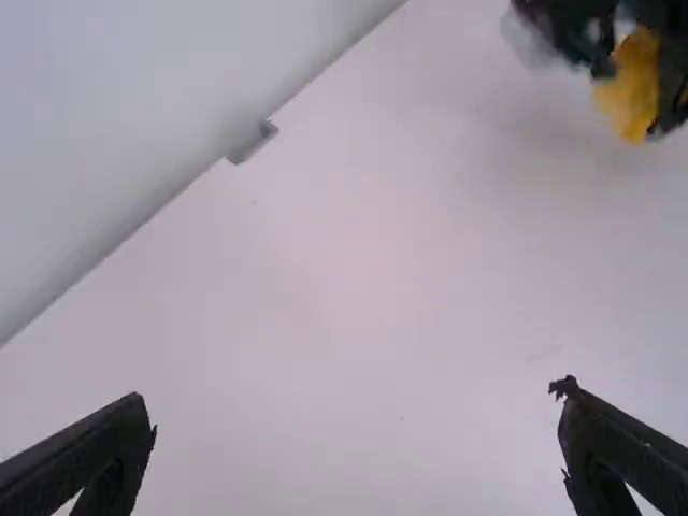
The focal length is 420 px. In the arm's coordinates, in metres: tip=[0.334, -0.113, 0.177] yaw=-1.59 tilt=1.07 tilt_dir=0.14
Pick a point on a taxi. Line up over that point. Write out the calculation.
Taxi: pixel (629, 86)
Going straight down, the gripper lands at: (444, 496)
Offset right in the image ≈ 0.159 m
Offset up in the image ≈ 0.228 m
Image right, in the arm's axes = (cos(yaw), sin(yaw)) = (cos(-1.59), sin(-1.59)) = (-0.019, -1.000)
Image up, in the arm's axes = (-sin(yaw), cos(yaw)) = (1.000, -0.019)
Move = offset right × image right + offset up × image up = 0.159 × (-0.019, -1.000) + 0.228 × (1.000, -0.019) = (0.225, -0.163) m
Target = tip + move = (0.334, -0.113) + (0.225, -0.163) = (0.559, -0.276) m
Distance to move = √(0.225² + (-0.163)²) = 0.278 m
Lined up to begin with (within 0.02 m)? 0.278 ≥ 0.02, so no
